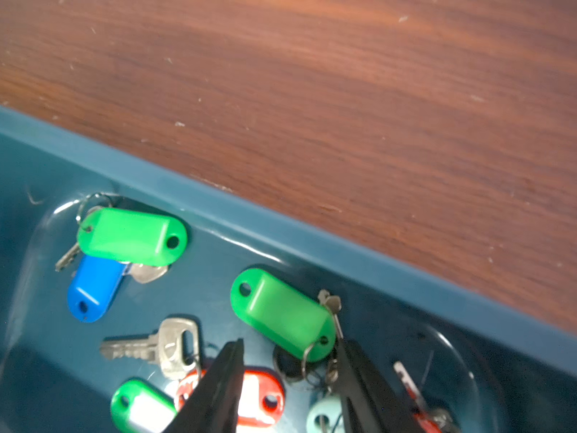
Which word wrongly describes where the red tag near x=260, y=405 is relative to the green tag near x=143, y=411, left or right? Left
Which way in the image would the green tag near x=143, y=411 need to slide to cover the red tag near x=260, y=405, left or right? Right
